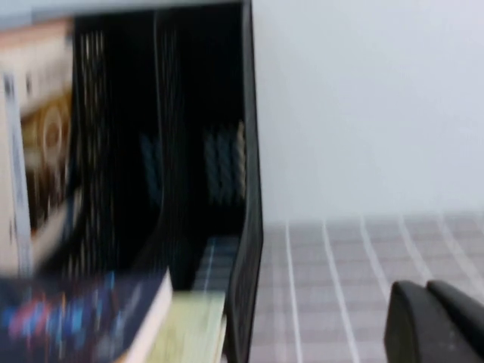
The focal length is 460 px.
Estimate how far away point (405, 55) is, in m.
0.553
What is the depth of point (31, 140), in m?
0.409
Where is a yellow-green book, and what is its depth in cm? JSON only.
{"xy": [190, 333], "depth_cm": 29.1}
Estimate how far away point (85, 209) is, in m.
0.476
